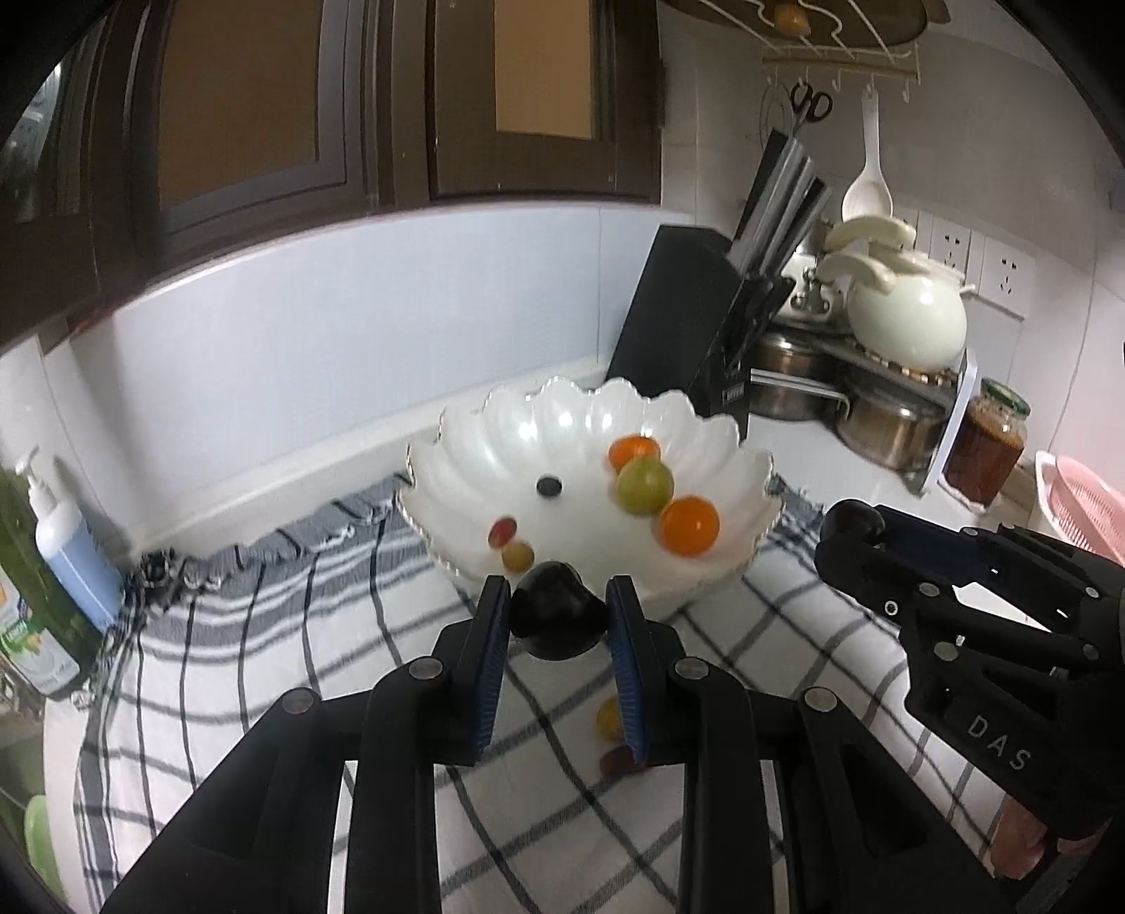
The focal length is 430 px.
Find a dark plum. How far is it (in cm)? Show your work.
Pixel: (558, 619)
Endpoints: (522, 644), (586, 586)
Span in pixels = √((586 − 522)² + (644 − 586)²) = 86 px
True span ≈ 2.5 cm
Distance from the camera = focal length × true span / span in pixels = 430 × 2.5 / 86 = 12.5 cm
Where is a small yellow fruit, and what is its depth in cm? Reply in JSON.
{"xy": [607, 716], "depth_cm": 20.7}
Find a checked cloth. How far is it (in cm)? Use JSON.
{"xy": [233, 711], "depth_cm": 20.0}
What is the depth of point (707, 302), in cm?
35.1
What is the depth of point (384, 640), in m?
0.264
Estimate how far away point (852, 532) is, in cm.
12.6
